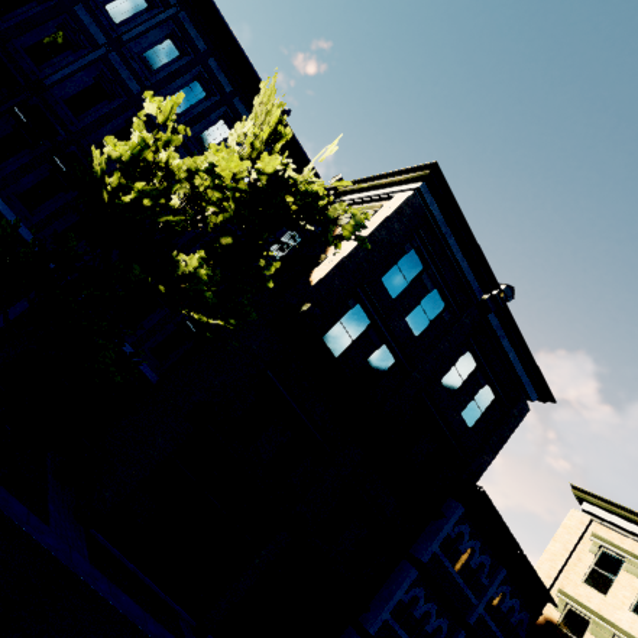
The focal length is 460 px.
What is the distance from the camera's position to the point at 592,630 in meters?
21.0

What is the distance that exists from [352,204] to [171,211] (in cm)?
1093

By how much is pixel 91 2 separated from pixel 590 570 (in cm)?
2994

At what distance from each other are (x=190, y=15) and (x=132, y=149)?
9883 mm

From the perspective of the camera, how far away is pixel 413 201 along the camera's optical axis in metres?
16.0

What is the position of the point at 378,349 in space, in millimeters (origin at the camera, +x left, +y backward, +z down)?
(-1966, -16174, 959)

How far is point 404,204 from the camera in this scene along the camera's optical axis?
1579cm

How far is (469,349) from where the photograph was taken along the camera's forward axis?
18666mm

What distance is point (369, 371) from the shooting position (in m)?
16.3

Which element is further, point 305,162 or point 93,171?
point 305,162

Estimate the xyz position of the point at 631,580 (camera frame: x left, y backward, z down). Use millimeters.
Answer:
(-12736, -21645, 10628)

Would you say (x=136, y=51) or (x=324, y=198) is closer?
(x=324, y=198)

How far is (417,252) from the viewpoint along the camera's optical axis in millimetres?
16792

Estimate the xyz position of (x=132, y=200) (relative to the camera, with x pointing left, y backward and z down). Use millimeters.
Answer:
(3815, -8961, -2441)

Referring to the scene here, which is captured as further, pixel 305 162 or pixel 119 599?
pixel 305 162

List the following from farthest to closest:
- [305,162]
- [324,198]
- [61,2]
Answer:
[305,162], [61,2], [324,198]

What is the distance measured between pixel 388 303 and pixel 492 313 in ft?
16.5

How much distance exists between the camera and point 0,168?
1285 cm

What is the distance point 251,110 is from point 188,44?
10.3 feet

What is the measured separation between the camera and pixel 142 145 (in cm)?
854

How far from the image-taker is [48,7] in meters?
12.8

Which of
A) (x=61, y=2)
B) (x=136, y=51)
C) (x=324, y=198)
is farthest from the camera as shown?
(x=136, y=51)

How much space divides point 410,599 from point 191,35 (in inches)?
840
